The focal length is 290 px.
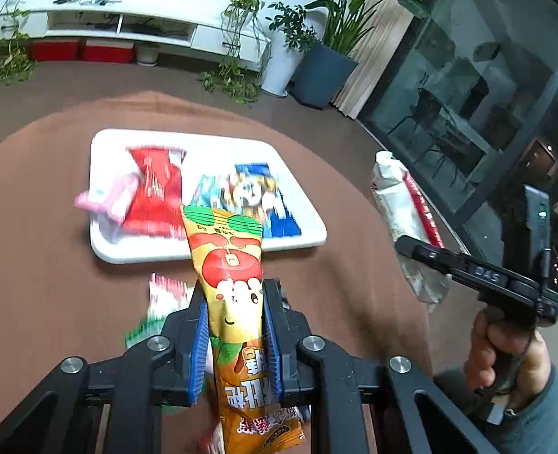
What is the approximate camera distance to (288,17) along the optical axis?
177.5cm

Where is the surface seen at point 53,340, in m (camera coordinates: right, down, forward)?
(-0.180, 0.097, 0.170)

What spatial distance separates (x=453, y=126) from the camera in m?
2.439

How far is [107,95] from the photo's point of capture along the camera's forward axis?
1.284 metres

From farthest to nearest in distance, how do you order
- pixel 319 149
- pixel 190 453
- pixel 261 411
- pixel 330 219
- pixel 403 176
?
pixel 319 149
pixel 330 219
pixel 403 176
pixel 190 453
pixel 261 411

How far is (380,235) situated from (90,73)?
1.877 m

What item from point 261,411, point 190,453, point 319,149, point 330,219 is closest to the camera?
point 261,411

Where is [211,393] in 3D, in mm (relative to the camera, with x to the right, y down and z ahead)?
(-52, 141, 211)

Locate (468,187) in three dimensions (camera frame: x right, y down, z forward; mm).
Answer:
(1890, -363, 2393)

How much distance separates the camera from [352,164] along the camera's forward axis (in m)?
2.044

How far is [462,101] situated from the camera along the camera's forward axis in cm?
232.7

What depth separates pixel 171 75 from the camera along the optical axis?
1714mm

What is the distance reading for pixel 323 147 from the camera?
1.985 metres

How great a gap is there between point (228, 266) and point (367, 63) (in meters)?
2.857

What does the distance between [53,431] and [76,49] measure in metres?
2.196

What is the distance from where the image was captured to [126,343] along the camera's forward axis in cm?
20.3

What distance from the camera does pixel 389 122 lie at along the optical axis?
2.850m

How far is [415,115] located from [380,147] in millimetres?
589

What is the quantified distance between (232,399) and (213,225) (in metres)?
0.071

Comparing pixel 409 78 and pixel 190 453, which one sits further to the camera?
pixel 409 78

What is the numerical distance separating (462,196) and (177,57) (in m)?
2.816

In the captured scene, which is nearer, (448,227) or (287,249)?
(287,249)

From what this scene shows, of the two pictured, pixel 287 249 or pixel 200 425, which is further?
pixel 287 249
